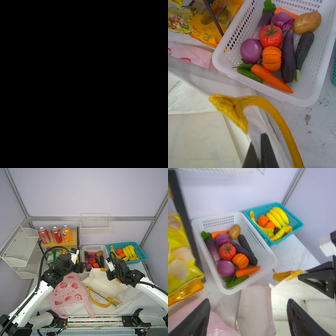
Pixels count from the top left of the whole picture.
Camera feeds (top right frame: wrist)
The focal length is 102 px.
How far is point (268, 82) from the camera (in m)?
0.301
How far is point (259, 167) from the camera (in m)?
0.065
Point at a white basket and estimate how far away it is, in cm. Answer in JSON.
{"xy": [312, 87], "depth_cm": 22.5}
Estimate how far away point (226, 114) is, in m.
0.069
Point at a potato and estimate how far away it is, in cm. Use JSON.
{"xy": [306, 22], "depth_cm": 32.2}
